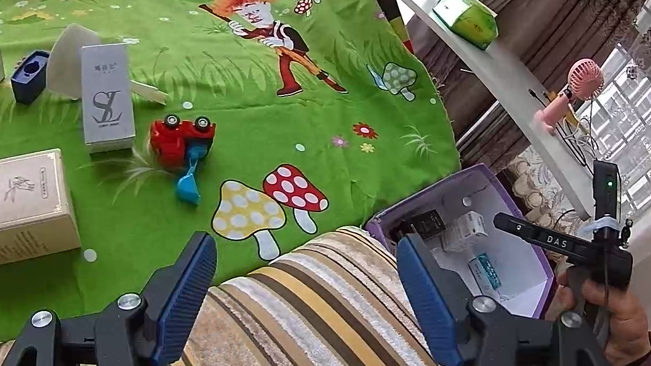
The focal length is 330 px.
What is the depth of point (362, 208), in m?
0.32
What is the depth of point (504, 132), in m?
1.37
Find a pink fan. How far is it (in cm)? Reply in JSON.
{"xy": [584, 86], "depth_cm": 47.9}
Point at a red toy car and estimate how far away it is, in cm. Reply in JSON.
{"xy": [172, 136], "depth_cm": 24.7}
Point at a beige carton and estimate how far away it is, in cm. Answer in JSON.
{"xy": [27, 210], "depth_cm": 13.8}
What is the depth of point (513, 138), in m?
1.35
